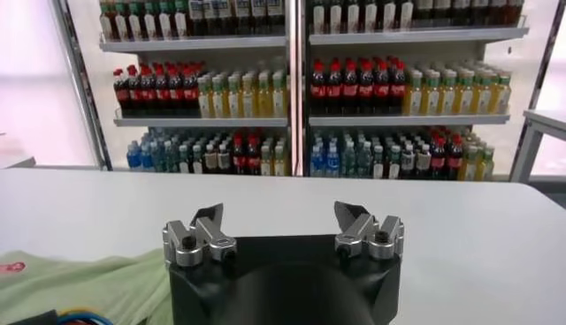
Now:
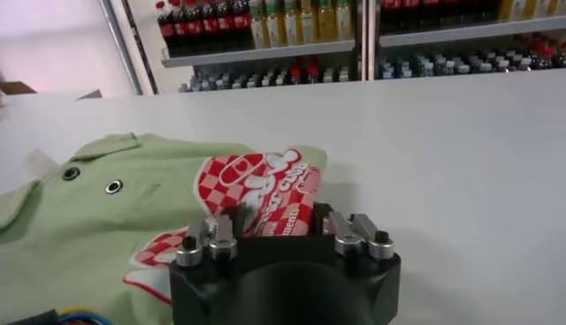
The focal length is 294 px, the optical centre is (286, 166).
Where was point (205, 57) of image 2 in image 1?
[156, 121]
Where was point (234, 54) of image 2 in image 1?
[182, 121]
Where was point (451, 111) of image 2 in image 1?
[283, 216]
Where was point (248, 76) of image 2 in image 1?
[196, 138]
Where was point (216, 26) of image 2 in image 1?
[167, 96]
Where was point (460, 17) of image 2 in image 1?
[373, 108]
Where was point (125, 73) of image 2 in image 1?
[82, 122]
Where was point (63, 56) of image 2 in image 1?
[20, 100]
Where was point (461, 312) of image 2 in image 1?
out of view
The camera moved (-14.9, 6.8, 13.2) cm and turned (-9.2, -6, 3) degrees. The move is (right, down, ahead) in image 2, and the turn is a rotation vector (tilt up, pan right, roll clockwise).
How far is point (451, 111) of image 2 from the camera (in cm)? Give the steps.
Same point in image 1: (283, 216)
Lens distortion: small
Corrected for the turn = (283, 216) rotated by (9.2, 6, -3) degrees = (315, 168)
Disparity in x = 315 - 451 = -136 px
Pixels from centre = 315 - 286 = 29 px
Depth = (focal length · move right - pixels from centre · move ahead) / disparity = (294 · (-14.9) - 29 · 13.2) / (-136) = (-4380.6 - 382.8) / (-136) = -4763.4 / (-136) = 35.0 cm
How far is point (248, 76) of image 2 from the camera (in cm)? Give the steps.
Same point in image 1: (196, 138)
Lens distortion: small
Corrected for the turn = (196, 138) rotated by (9.2, 6, -3) degrees = (224, 95)
Disparity in x = 224 - 248 = -24 px
Pixels from centre = 224 - 286 = -62 px
Depth = (focal length · move right - pixels from centre · move ahead) / disparity = (294 · (-14.9) - (-62) · 13.2) / (-24) = (-4380.6 - (-818.4)) / (-24) = -3562.2 / (-24) = 148.4 cm
